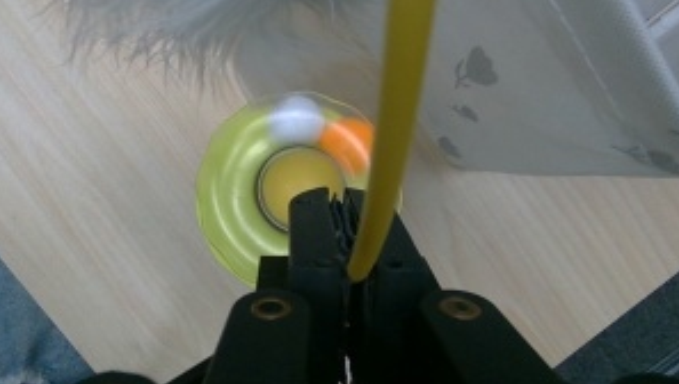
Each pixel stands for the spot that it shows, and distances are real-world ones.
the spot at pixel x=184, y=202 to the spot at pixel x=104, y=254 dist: 6.4 centimeters
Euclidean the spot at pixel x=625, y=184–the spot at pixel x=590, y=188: 2.6 centimeters
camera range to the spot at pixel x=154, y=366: 33.0 centimeters
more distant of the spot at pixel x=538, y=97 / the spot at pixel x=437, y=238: the spot at pixel x=437, y=238
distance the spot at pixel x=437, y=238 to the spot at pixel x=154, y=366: 21.6 centimeters
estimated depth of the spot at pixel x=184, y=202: 32.6 centimeters
